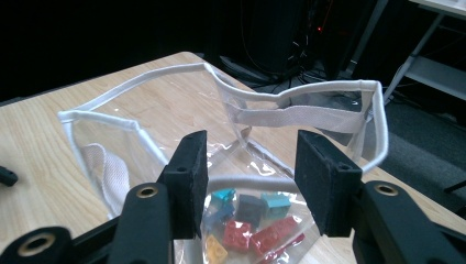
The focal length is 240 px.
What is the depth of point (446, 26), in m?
1.416
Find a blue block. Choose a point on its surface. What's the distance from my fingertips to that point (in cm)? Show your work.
Where the fingertips would meet: at (251, 150), depth ≈ 11.2 cm
Blue block: at (277, 202), depth ≈ 31.0 cm
Ahead = object depth − fingertip depth = 31.0 − 11.2 = 19.8 cm
Right of the fingertips ≈ 5.0 cm
Down from the fingertips ≈ 8.3 cm
Distance = √(ahead² + right² + down²) = √(19.8² + 5.0² + 8.3²) = 22.0 cm
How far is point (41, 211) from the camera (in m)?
0.300
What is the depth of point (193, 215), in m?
0.074
